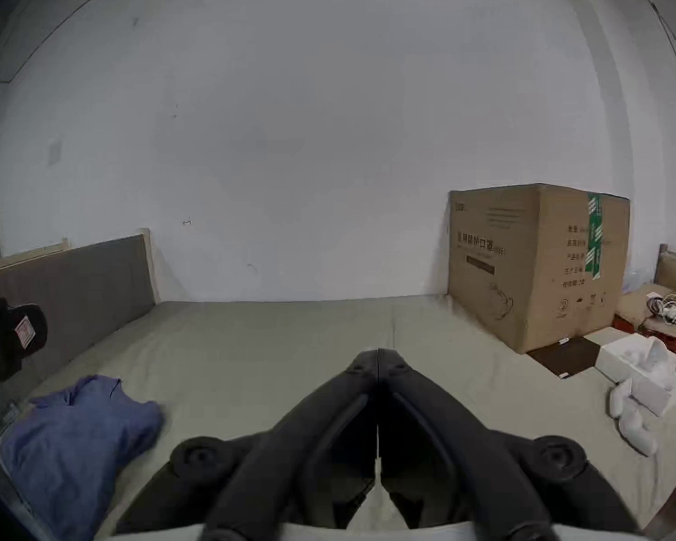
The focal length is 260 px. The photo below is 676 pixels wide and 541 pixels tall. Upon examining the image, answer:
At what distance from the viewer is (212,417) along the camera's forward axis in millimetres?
462

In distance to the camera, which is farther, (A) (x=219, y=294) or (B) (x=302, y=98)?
(A) (x=219, y=294)

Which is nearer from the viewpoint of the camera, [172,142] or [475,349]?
[475,349]

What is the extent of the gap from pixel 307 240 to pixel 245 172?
0.421m

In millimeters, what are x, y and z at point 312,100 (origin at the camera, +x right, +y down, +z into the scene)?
(-135, -741, 963)

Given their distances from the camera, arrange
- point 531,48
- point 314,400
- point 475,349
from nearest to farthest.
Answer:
1. point 314,400
2. point 475,349
3. point 531,48

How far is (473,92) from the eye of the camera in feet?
2.979

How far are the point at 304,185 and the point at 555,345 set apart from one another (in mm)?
1128

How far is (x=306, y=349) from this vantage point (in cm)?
75.8

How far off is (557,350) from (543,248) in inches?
13.09

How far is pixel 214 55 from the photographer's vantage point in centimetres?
88.7

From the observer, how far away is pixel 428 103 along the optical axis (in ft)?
3.107

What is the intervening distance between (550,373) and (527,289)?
0.803 feet

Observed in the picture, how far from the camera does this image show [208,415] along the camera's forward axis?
18.32 inches

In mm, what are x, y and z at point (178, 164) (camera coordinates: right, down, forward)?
(-793, -484, 1031)

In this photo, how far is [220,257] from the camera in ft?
3.743

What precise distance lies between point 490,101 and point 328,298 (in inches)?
49.59

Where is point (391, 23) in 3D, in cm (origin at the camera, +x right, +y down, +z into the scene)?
(21.5, -120.7, 83.5)

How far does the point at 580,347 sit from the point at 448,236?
759 mm

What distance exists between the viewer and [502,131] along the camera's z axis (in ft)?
3.096

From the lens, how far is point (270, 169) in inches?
41.11

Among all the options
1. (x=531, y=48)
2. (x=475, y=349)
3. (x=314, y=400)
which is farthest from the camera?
(x=531, y=48)
